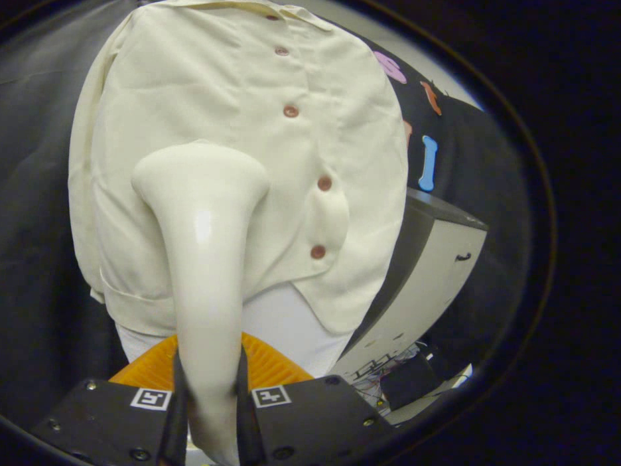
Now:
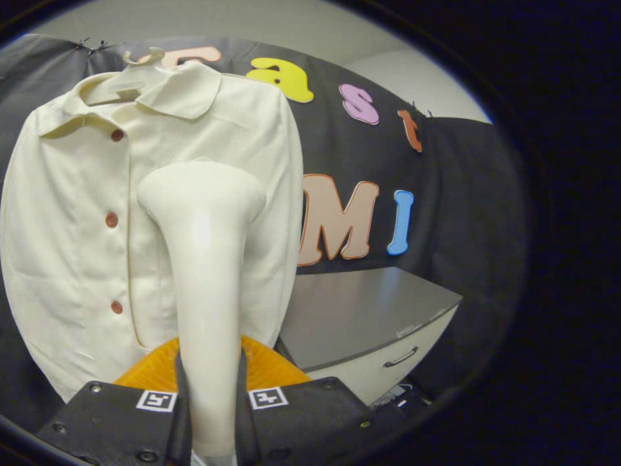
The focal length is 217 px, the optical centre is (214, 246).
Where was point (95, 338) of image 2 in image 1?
[255, 152]
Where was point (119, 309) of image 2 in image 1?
[298, 114]
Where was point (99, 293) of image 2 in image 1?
[275, 97]
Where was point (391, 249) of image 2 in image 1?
[421, 184]
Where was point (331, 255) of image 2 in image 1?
hidden
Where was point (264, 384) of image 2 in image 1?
on the gripper
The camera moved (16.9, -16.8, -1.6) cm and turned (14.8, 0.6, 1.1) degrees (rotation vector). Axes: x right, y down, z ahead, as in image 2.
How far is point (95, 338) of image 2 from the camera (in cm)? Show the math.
Match in image 1: (255, 152)
Lens distortion: too large to triangulate
Estimated depth ≈ 20.3 cm
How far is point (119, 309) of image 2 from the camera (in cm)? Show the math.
Match in image 1: (298, 114)
Lens distortion: too large to triangulate
Estimated depth ≈ 19.7 cm
